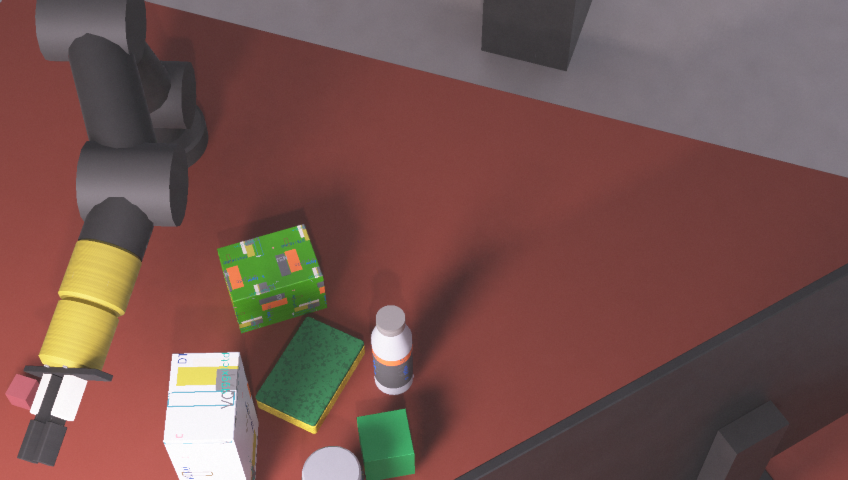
Checking: how far is the box at (211, 418) from my camera right now? Roughly is fine.
1.2 metres
How far off is the block at (22, 391) from whoever took this picture? Roughly is fine.
1.3 metres
Estimate depth: the bottle at (392, 351). Roughly is fine.
1.3 metres
